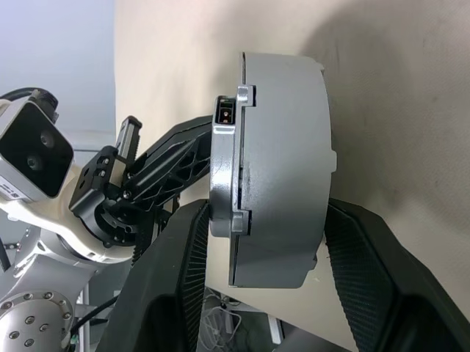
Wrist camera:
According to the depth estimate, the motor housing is 8 cm from the camera.
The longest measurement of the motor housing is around 8 cm.
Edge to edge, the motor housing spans 4 cm.
